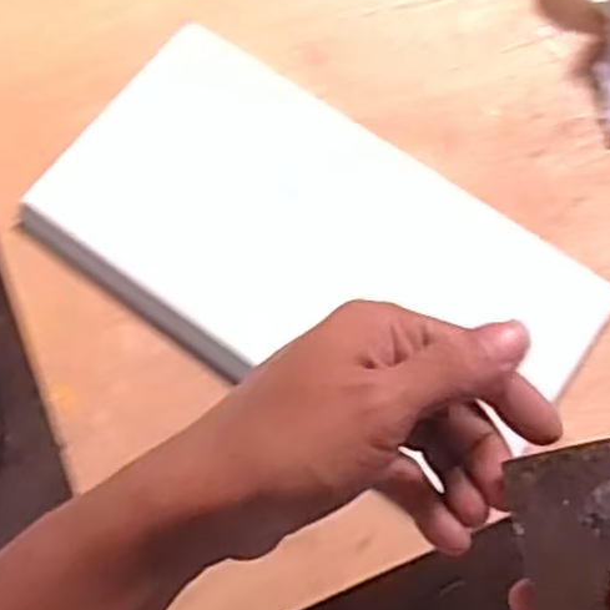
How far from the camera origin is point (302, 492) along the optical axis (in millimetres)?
302

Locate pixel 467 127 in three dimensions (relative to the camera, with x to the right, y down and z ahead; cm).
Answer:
(12.6, -13.8, 70.7)

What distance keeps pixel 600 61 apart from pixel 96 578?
1.915 ft

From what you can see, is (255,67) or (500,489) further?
(255,67)

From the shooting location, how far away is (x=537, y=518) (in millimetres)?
333

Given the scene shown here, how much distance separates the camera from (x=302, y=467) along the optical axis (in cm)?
29.8

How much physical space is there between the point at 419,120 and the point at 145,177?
21.5cm

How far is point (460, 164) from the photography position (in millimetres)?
696

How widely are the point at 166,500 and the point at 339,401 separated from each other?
65 millimetres

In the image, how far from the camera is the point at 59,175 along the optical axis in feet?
2.205

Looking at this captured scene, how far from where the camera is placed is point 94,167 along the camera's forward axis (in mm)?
678

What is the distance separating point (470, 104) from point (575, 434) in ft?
0.878

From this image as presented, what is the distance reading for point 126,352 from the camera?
2.112ft

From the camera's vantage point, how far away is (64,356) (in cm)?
64.0

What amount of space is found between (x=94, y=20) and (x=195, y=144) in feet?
0.544

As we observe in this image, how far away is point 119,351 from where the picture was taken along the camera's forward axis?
643mm

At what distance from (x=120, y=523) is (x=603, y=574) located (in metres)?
0.168

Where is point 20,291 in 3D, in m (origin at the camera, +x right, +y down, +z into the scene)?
(-0.201, -0.010, 0.652)

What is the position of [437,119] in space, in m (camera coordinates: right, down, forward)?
(0.103, -0.145, 0.709)
